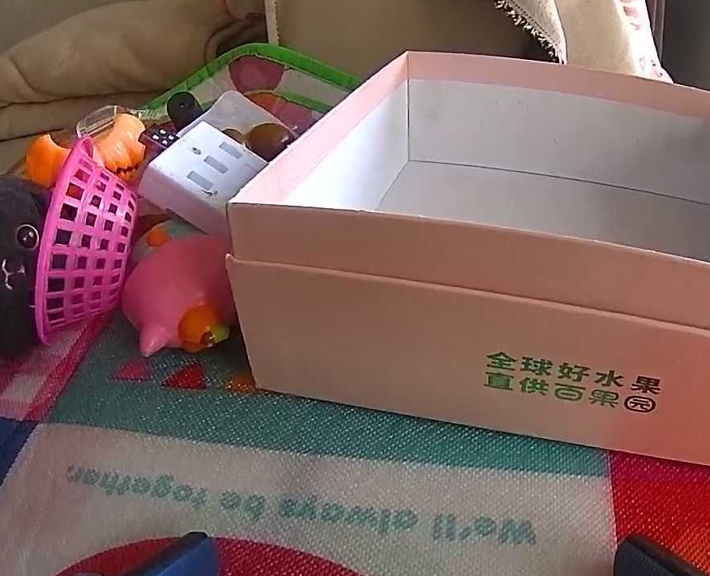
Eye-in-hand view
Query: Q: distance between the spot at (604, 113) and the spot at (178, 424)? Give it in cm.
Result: around 25.1 cm
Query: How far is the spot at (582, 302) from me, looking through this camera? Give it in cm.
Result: around 14.0 cm
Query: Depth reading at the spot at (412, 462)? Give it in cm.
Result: around 16.8 cm
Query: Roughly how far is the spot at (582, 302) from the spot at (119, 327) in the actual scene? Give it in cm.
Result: around 18.0 cm
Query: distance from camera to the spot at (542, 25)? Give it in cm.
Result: around 33.6 cm
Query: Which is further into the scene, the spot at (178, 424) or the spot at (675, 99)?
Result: the spot at (675, 99)
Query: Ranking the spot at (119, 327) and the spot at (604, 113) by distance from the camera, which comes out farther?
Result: the spot at (604, 113)
